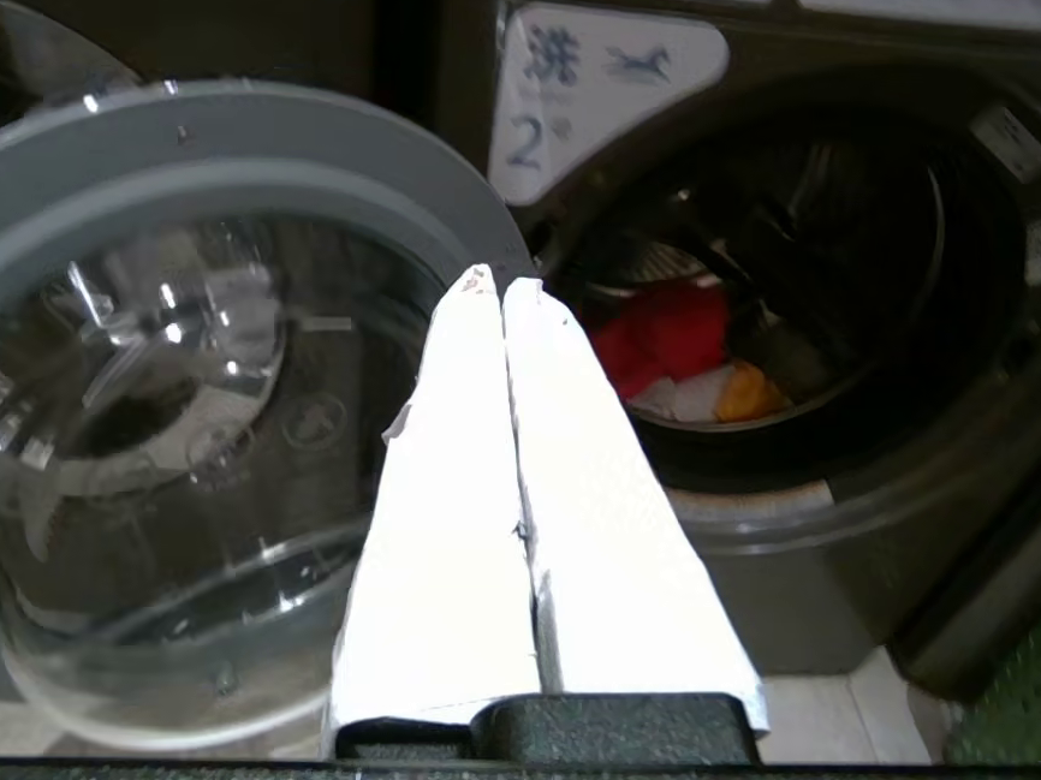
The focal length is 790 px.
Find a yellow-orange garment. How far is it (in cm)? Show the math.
Position in the image: (750, 399)
Endpoints: (724, 387), (776, 411)
Size in the image = √((776 − 724)² + (411 − 387)²) = 57 px
Real size ≈ 6.6 cm
Distance from the camera = focal length × real size ÷ size in the image = 790 × 6.6 ÷ 57 = 91.5 cm
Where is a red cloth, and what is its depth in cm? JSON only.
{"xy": [660, 339], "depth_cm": 90.5}
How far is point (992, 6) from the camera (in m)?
0.50
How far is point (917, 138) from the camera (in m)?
0.63
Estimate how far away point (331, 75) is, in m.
0.54
